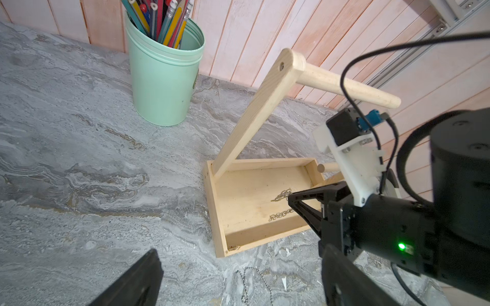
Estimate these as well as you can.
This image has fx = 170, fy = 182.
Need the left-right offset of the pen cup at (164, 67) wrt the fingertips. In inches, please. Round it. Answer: Roughly 4 in left.
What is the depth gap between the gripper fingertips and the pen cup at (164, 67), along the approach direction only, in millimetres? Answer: It's 211 mm.
